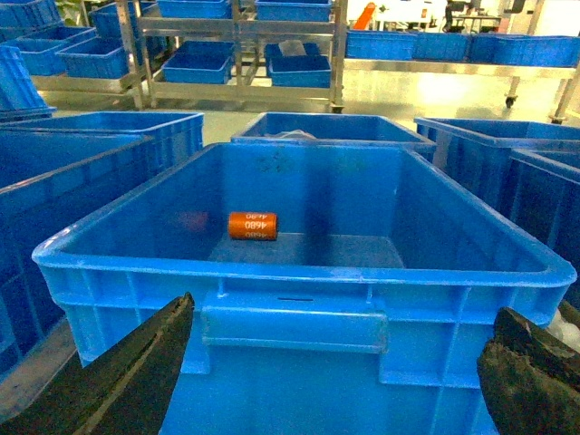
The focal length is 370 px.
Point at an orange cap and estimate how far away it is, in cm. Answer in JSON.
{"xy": [253, 225], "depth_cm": 59.7}
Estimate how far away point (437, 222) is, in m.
0.408
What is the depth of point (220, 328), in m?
0.207
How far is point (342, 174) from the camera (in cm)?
60.4
